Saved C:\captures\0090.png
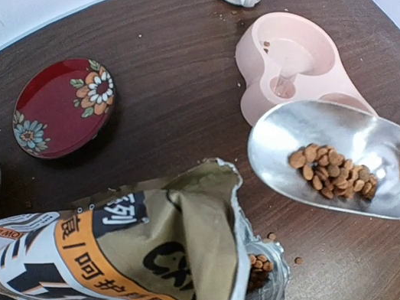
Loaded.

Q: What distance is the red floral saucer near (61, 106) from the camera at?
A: I'd say 12.7 inches.
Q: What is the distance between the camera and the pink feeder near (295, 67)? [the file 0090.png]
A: About 14.4 inches from the camera.
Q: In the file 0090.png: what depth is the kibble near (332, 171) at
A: The kibble near (332, 171) sits about 5.1 inches away.
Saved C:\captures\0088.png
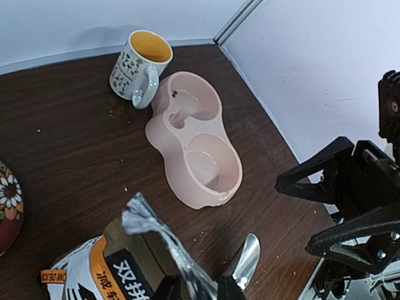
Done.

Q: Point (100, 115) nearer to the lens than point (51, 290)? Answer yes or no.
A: no
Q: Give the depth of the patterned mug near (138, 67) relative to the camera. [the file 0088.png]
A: About 17.2 inches from the camera.
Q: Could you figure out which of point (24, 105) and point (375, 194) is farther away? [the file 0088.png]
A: That would be point (24, 105).
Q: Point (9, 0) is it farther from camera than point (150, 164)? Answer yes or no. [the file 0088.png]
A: no
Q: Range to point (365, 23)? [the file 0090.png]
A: It's roughly 17.8 inches from the lens.
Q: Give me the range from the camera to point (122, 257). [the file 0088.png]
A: Its depth is about 4.8 inches.
